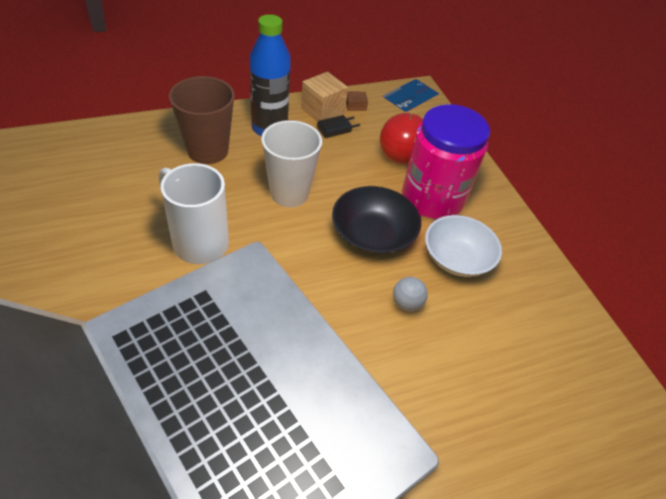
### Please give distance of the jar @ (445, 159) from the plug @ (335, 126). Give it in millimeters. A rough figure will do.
228 mm

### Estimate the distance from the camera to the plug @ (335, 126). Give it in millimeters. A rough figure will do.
834 mm

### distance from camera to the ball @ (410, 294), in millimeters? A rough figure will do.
622 mm

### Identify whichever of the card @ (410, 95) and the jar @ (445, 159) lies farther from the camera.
the card

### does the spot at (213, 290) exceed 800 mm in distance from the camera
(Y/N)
N

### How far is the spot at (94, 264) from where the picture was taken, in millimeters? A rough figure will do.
650 mm

